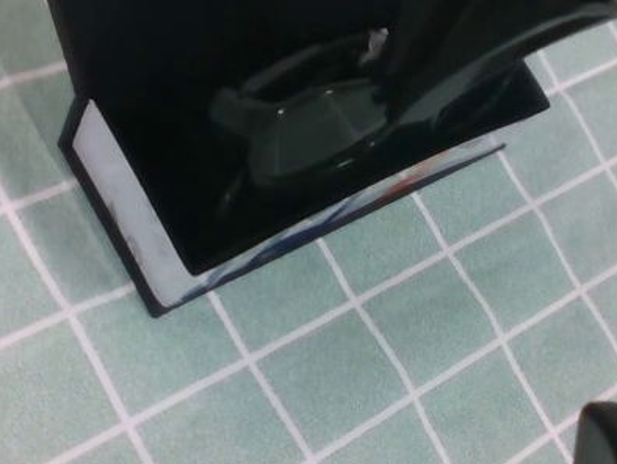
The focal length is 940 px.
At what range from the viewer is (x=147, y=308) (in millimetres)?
301

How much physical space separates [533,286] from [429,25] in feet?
0.471

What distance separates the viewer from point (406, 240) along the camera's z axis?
0.349 metres

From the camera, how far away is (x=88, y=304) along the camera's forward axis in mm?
295

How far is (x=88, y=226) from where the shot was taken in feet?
0.999

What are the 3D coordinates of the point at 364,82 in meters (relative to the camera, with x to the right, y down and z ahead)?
(0.018, -0.048, 0.307)

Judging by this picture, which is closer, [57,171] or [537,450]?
[57,171]

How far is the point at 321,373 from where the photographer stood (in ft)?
1.042

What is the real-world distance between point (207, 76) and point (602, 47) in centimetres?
20.6

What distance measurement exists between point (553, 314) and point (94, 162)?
18.3 centimetres

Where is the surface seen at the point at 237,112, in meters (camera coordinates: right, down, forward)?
(-0.022, -0.037, 0.296)

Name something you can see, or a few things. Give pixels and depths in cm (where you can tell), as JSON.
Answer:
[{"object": "glasses", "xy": [315, 135]}, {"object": "case", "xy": [119, 206], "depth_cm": 29.3}]

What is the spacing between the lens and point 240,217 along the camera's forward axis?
29.2cm

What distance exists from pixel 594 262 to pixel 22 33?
0.232 m

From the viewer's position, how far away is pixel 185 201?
0.285m

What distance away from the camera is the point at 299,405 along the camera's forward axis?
1.019 feet

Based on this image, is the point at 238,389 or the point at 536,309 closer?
the point at 238,389
